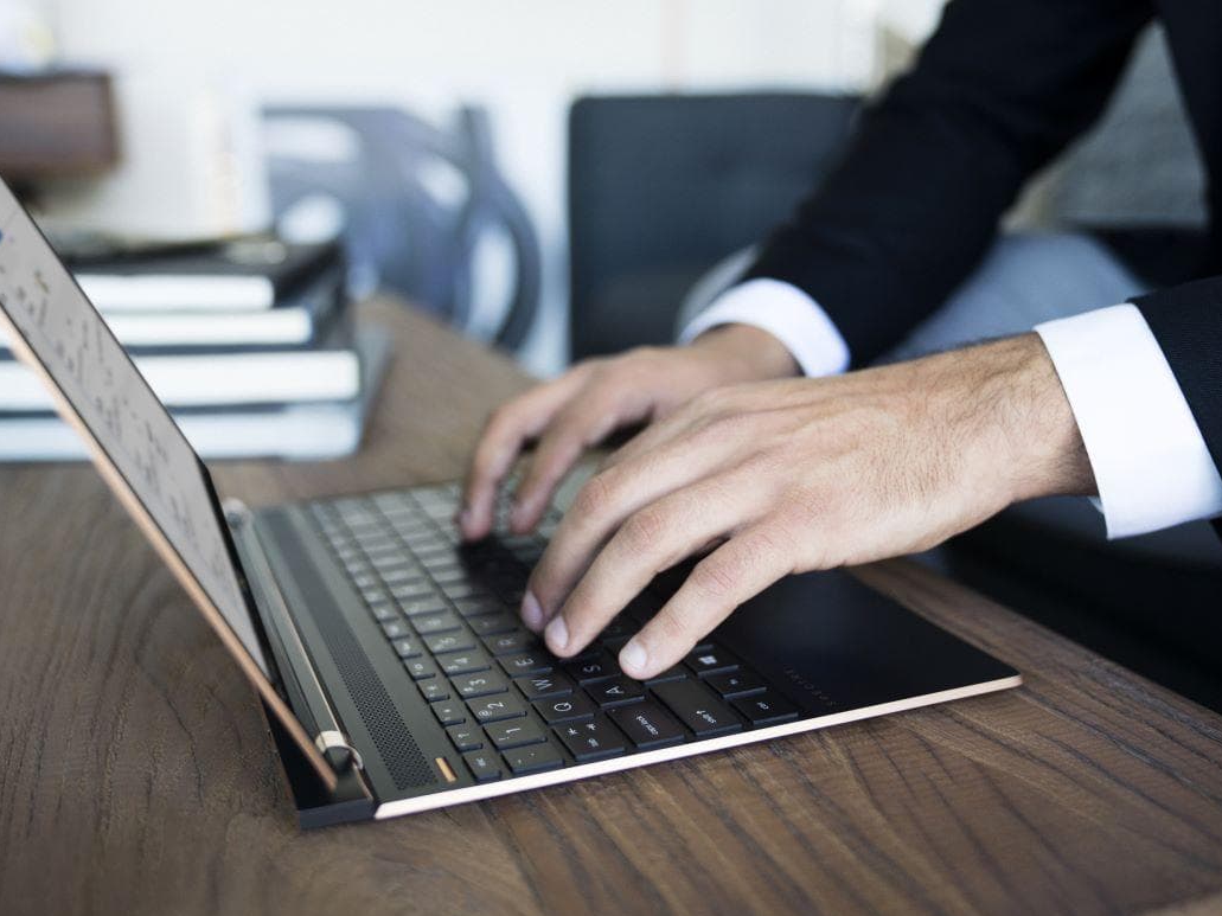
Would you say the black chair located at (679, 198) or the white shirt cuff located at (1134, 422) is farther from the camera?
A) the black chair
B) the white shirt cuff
A)
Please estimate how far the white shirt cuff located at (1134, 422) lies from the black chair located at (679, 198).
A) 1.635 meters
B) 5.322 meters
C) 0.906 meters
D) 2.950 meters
A)
